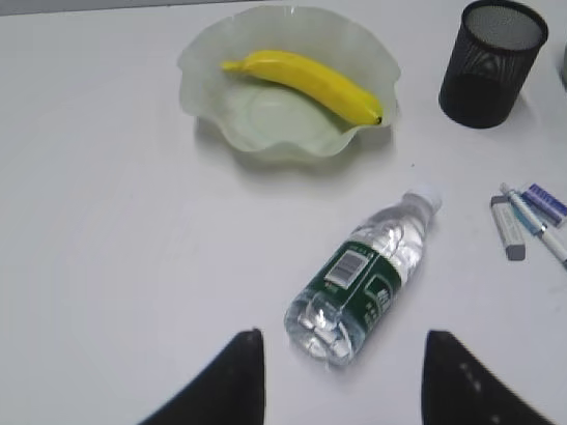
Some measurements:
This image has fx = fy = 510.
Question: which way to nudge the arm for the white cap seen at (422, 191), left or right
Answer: For the white cap seen at (422, 191), it's right.

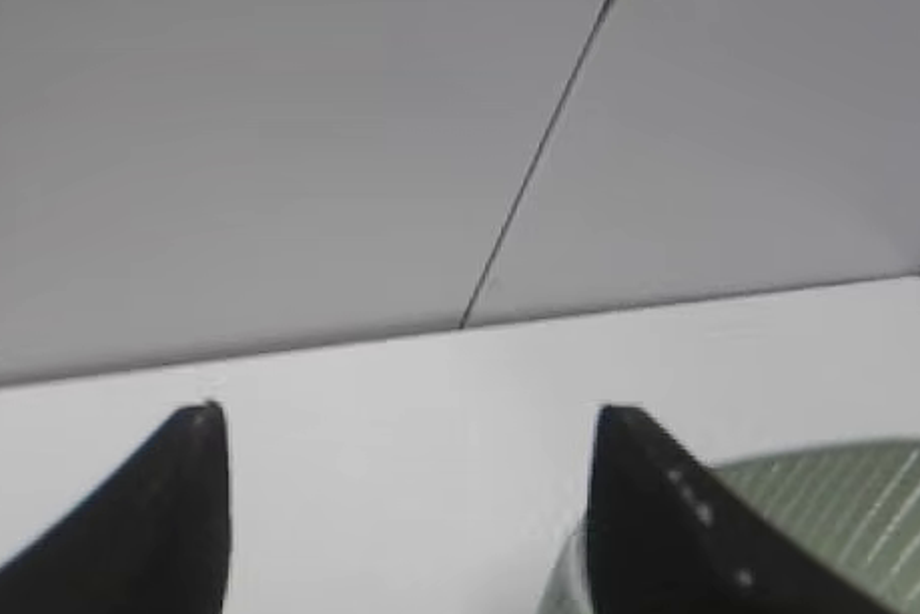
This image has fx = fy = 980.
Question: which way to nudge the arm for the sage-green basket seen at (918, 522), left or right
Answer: For the sage-green basket seen at (918, 522), it's right.

